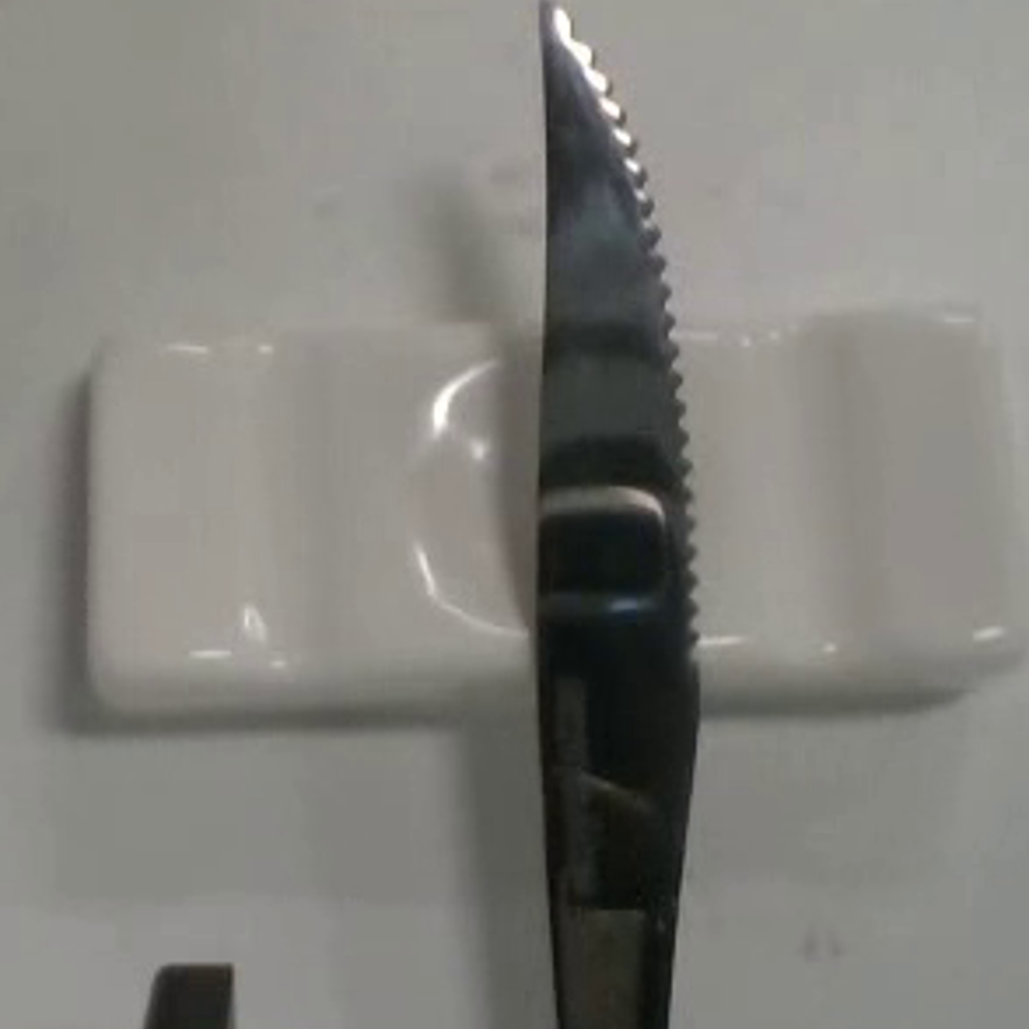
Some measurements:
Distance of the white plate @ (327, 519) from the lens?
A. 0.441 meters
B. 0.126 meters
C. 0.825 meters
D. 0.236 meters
D. 0.236 meters
